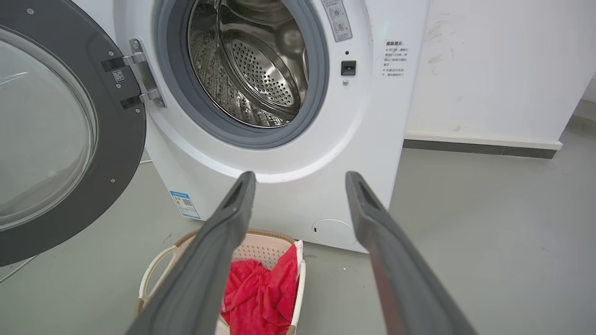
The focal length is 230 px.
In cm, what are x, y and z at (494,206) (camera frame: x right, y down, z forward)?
(63.8, 13.1, 71.7)

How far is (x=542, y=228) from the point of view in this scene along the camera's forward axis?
631 millimetres

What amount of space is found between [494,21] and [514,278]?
2.497 ft

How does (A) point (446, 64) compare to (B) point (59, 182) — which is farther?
(A) point (446, 64)

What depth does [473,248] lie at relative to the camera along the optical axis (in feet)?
1.996

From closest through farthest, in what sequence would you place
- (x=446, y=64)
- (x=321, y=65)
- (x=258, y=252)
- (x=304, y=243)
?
(x=321, y=65)
(x=258, y=252)
(x=304, y=243)
(x=446, y=64)

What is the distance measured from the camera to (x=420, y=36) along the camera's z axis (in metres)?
0.294

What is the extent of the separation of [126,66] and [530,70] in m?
1.170

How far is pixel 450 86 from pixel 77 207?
1.132 m

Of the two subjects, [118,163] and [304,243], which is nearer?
[118,163]

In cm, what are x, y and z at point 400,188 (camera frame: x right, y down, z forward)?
(37.5, 8.1, 82.3)

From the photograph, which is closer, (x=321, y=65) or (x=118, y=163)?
(x=321, y=65)

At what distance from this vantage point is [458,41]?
75.4 centimetres

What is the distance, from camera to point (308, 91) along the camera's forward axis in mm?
400

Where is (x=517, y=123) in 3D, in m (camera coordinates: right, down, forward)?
(0.840, -0.160, 0.836)

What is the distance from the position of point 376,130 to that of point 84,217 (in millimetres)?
575

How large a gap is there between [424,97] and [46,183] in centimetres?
109.6

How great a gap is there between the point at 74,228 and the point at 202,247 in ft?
1.772

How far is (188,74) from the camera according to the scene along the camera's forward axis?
1.652 feet

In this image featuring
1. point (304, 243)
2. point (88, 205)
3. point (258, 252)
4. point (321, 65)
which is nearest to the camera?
point (321, 65)

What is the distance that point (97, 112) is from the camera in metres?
0.405

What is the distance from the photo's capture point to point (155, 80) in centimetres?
48.3

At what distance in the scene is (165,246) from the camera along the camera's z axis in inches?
27.86
